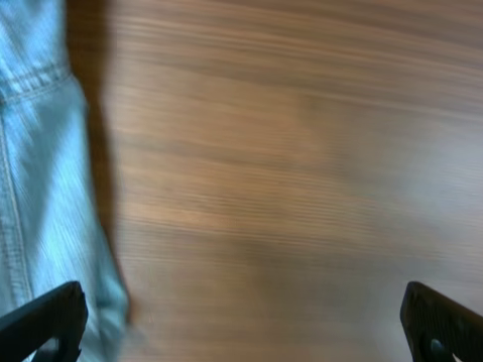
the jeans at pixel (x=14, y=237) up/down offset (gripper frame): down: 4.7 centimetres
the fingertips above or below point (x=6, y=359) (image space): above
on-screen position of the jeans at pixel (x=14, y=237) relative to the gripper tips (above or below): above
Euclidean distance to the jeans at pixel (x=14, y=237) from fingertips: 17.7 centimetres
